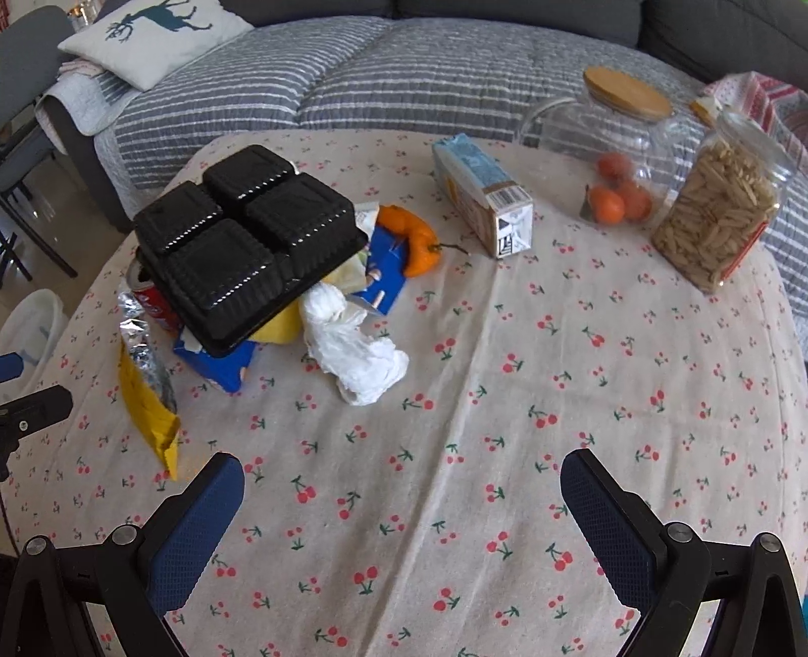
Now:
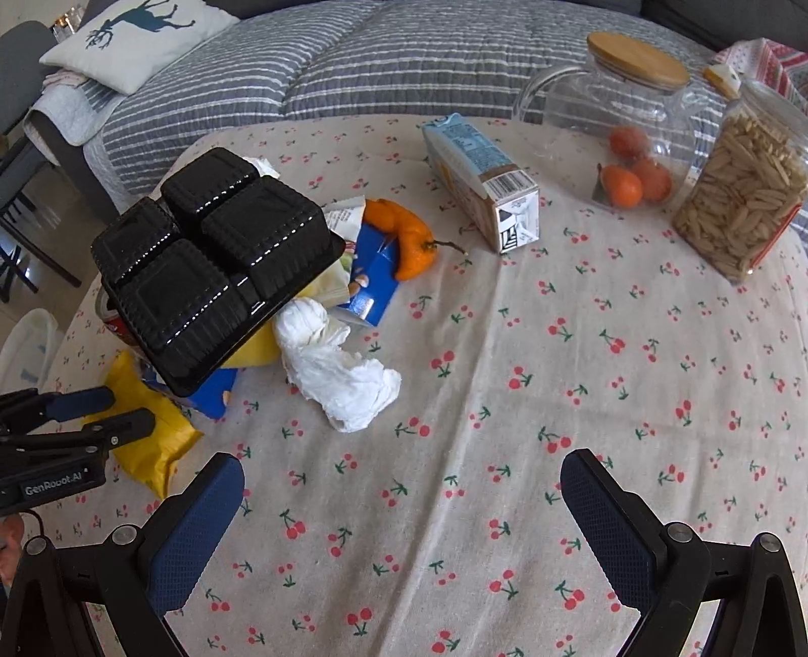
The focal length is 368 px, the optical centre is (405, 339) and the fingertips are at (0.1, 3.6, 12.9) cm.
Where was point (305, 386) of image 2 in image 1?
[325, 360]
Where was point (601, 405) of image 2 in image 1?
[584, 389]
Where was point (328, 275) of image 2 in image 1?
[347, 267]
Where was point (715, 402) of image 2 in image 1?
[686, 393]
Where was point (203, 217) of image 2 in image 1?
[247, 202]
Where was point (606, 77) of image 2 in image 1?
[597, 107]
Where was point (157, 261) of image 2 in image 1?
[203, 235]
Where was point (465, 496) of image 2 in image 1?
[464, 462]
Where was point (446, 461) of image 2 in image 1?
[447, 432]
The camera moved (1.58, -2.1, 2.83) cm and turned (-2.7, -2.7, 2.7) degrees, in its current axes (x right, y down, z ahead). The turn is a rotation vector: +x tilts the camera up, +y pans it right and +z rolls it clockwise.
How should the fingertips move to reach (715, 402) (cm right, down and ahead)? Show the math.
Match in image 1: (686, 393)
Lens distortion: too large to triangulate
Depth by eye ≈ 17.5 cm
Right of the camera ≈ 20.4 cm
Down from the camera ≈ 4.1 cm
Offset = (right, down, depth) − fingertips = (20.4, 4.1, 17.5) − (0.1, 3.6, 12.9) = (20.3, 0.5, 4.6) cm
Is that point where the fingertips would close? no
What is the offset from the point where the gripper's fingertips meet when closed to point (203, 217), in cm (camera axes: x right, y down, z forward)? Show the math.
Match in image 1: (247, 202)
Lens distortion: too large to triangulate
Depth by eye ≈ 15.5 cm
Right of the camera ≈ -10.0 cm
Down from the camera ≈ -6.0 cm
Offset = (right, down, depth) − fingertips = (-10.0, -6.0, 15.5) − (0.1, 3.6, 12.9) = (-10.1, -9.6, 2.6) cm
Is that point where the fingertips would close? no
